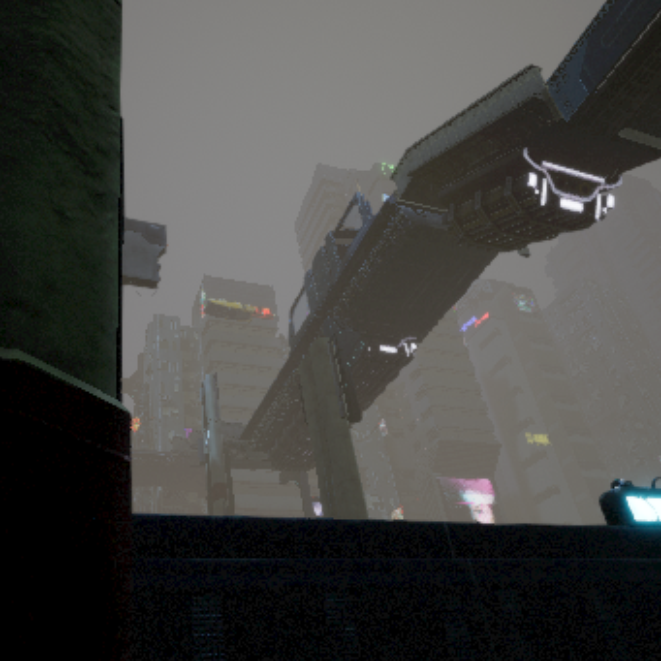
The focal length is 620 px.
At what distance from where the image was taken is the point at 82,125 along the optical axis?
1829 mm

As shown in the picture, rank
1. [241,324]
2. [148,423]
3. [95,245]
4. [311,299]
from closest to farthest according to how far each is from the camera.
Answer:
1. [95,245]
2. [311,299]
3. [148,423]
4. [241,324]

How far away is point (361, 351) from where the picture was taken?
86.3 ft

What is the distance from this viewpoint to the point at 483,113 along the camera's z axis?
20.1 metres

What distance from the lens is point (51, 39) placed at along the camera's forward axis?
1.90m

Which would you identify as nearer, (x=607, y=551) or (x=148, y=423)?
(x=607, y=551)

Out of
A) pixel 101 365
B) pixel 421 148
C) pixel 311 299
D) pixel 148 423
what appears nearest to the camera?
pixel 101 365

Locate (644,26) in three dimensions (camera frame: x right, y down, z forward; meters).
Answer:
(6.70, -6.39, 15.29)

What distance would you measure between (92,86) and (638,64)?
55.1 feet

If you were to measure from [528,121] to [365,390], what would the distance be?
585 inches

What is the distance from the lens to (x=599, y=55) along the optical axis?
53.5 ft

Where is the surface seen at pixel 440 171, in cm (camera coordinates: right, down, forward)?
(352, -499, 2181)

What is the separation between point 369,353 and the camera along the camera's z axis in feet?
90.8

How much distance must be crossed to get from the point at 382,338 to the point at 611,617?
22368 millimetres

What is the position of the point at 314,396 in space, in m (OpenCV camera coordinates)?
(-0.67, 2.75, 24.36)

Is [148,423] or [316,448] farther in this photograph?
[148,423]

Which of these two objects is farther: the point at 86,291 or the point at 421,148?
the point at 421,148

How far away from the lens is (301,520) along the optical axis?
175 inches

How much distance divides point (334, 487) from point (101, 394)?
20.9 m

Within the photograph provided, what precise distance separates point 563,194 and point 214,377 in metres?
26.4

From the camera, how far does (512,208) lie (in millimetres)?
19711

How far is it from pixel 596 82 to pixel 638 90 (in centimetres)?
114

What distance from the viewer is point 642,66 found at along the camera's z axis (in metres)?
16.1
